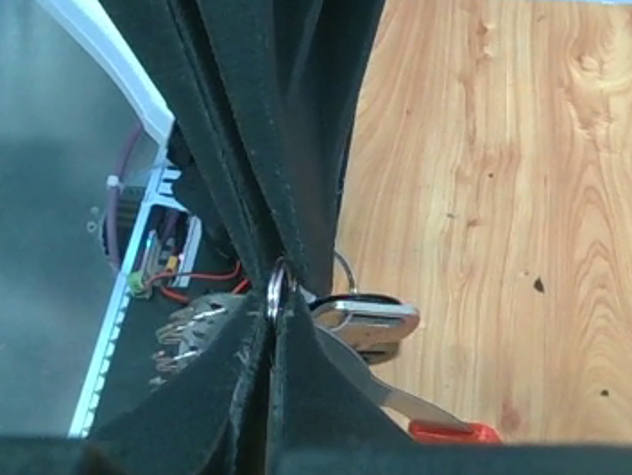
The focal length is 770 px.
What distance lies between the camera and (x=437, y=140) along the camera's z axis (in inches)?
21.28

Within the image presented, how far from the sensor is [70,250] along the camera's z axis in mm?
508

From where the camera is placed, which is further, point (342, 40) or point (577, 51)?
point (577, 51)

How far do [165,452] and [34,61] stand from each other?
581 millimetres

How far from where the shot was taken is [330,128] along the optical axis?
0.525ft

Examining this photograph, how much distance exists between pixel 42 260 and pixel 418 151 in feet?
0.867

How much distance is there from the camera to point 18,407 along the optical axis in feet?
1.492

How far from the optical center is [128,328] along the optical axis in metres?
0.476

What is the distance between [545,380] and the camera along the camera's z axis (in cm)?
45.1

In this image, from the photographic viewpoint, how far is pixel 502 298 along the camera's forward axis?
478 mm

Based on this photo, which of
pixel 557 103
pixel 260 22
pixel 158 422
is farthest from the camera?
pixel 557 103

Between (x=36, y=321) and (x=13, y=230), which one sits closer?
(x=36, y=321)

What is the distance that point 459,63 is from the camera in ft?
1.887

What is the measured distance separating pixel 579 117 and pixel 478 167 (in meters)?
0.086

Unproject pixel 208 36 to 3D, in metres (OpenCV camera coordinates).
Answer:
(-0.019, -0.035, 0.134)

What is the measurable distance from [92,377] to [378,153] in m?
0.240

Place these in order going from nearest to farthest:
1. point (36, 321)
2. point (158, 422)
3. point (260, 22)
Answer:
point (158, 422) < point (260, 22) < point (36, 321)

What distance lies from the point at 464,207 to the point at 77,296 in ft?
0.845

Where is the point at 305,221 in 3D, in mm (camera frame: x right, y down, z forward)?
(-2, -3, 144)

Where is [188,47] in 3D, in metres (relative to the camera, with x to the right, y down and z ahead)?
(-0.022, -0.033, 0.131)

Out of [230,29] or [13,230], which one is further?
[13,230]

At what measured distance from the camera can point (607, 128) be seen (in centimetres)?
53.9

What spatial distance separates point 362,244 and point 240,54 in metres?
0.377
